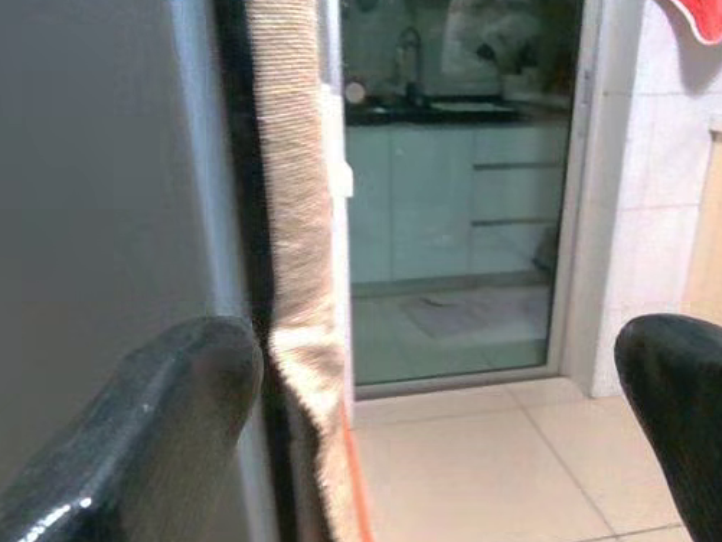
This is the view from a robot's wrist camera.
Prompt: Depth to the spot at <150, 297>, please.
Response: 21.9 cm.

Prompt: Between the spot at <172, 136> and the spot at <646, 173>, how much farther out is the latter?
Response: 109.5 cm.

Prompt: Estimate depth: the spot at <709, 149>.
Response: 129.6 cm.

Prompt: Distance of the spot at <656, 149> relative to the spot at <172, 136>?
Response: 131.7 cm.

